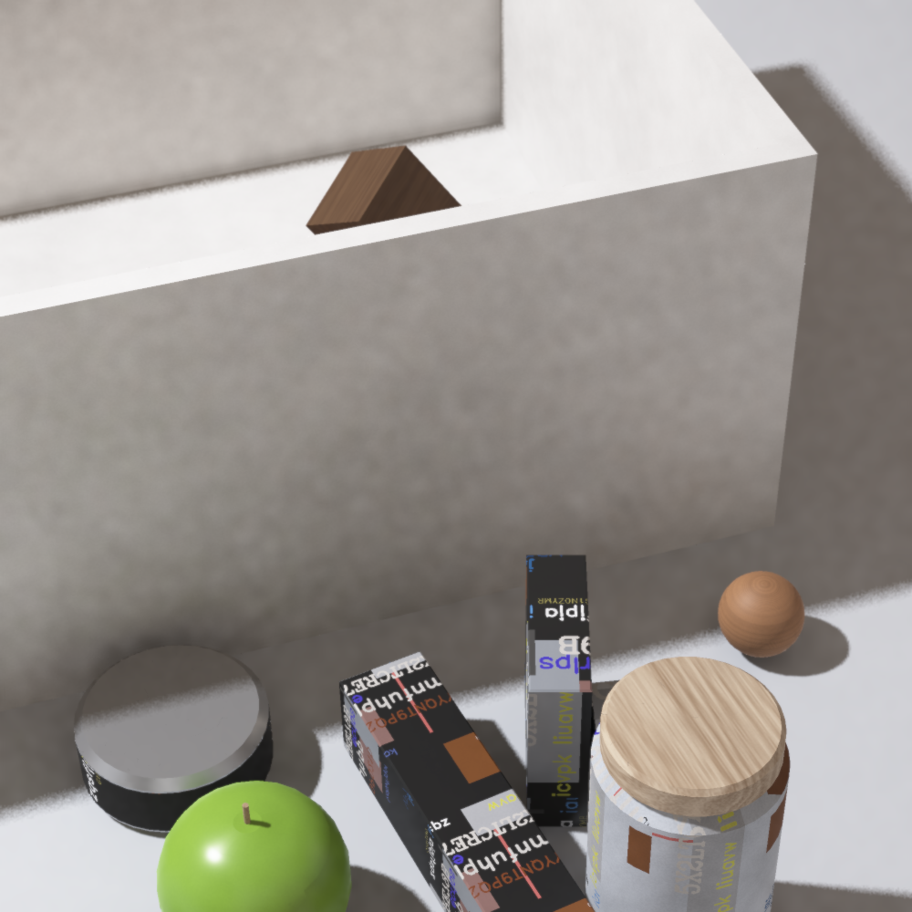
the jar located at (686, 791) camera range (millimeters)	763
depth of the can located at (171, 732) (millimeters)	921
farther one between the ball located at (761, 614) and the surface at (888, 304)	surface at (888, 304)
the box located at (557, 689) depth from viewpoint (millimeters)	866
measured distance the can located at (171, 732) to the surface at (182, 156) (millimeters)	468
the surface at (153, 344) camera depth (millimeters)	872
